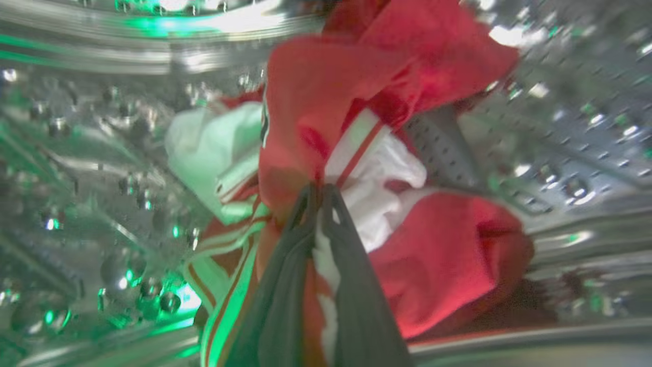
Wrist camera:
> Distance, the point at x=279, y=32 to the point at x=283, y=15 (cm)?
~1.9 centimetres.
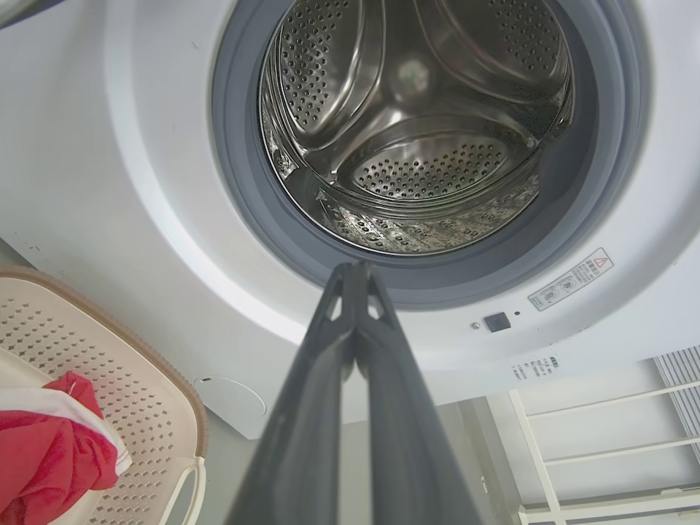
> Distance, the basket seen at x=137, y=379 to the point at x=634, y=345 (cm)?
~54.5 centimetres.
